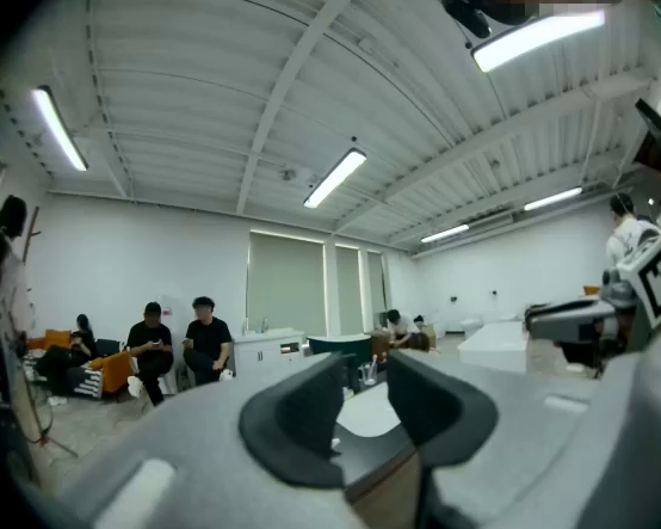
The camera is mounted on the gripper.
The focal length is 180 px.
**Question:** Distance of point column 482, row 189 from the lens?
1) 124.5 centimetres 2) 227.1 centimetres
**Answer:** 2

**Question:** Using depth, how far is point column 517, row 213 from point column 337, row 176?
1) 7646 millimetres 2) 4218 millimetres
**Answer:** 2

